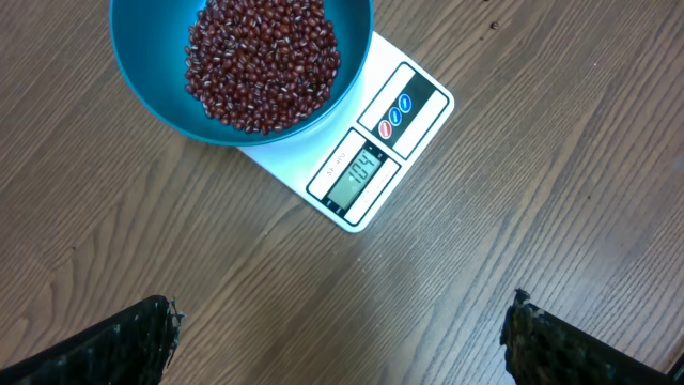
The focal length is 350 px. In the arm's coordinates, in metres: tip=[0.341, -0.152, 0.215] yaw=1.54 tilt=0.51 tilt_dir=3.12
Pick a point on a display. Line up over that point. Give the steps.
Display: pixel (357, 175)
Where the gripper would land: (343, 243)
Gap right in the image ≈ 0.012 m
Gap up in the image ≈ 0.060 m
Image right, in the arm's axes = (cos(yaw), sin(yaw)) = (cos(1.54), sin(1.54)) = (0.031, 1.000)
Image up, in the arm's axes = (-sin(yaw), cos(yaw)) = (-1.000, 0.031)
Move = gap right · image right + gap up · image up = 0.012 · (0.031, 1.000) + 0.060 · (-1.000, 0.031) = (-0.060, 0.014) m
Target = tip + move = (0.341, -0.152) + (-0.060, 0.014) = (0.281, -0.138) m
Distance to move = √((-0.060)² + 0.014²) = 0.062 m
Already lined up (within 0.02 m)? 0.062 ≥ 0.02, so no
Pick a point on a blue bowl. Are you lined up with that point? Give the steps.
Blue bowl: pixel (151, 22)
Where the gripper would land: (343, 243)
Gap right in the image ≈ -0.140 m
Gap up in the image ≈ 0.163 m
Image right, in the arm's axes = (cos(yaw), sin(yaw)) = (cos(1.54), sin(1.54)) = (0.031, 1.000)
Image up, in the arm's axes = (-sin(yaw), cos(yaw)) = (-1.000, 0.031)
Move = gap right · image right + gap up · image up = -0.140 · (0.031, 1.000) + 0.163 · (-1.000, 0.031) = (-0.167, -0.135) m
Target = tip + move = (0.341, -0.152) + (-0.167, -0.135) = (0.174, -0.287) m
Distance to move = √((-0.167)² + (-0.135)²) = 0.215 m
Lined up (within 0.02 m)? 0.215 ≥ 0.02, so no
